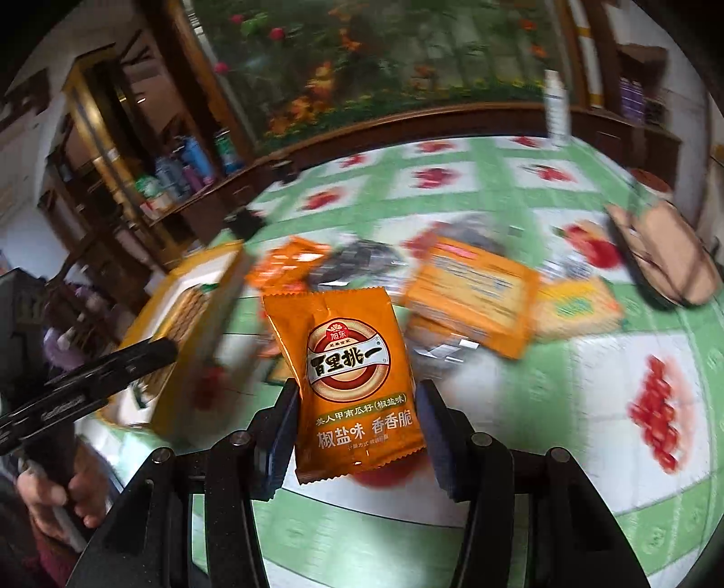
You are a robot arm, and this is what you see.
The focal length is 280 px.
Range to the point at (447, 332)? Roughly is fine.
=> around 19 cm
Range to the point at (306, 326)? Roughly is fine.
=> around 13 cm
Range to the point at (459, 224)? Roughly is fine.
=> around 24 cm
